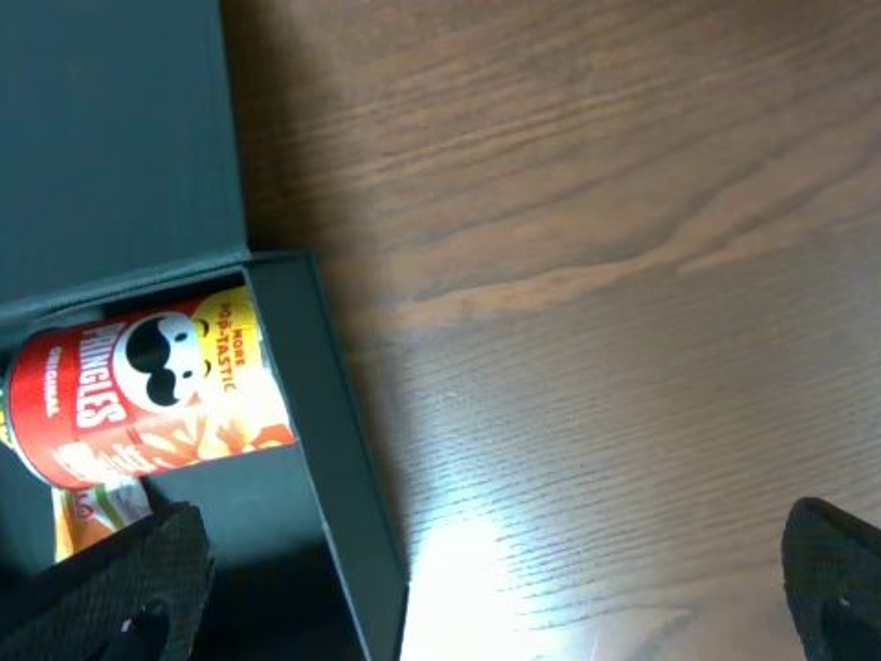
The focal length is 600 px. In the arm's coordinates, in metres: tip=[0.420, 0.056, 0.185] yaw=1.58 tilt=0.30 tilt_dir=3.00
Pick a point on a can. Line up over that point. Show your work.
Can: pixel (144, 395)
Spot straight below the gripper: (469, 348)
Offset right in the image: about -0.119 m
Offset up in the image: about -0.006 m
Image right, in the arm's axes = (cos(yaw), sin(yaw)) = (cos(1.58), sin(1.58)) = (-0.009, 1.000)
Image up, in the arm's axes = (-sin(yaw), cos(yaw)) = (-1.000, -0.009)
Move = offset right * image right + offset up * image up = -0.119 * (-0.009, 1.000) + (-0.006) * (-1.000, -0.009) = (0.007, -0.119) m
Target = tip + move = (0.420, 0.056) + (0.007, -0.119) = (0.427, -0.063) m
Length of the move = sqrt(0.007^2 + (-0.119)^2) = 0.119 m
Lined up to begin with (within 0.02 m)? 0.119 >= 0.02, so no
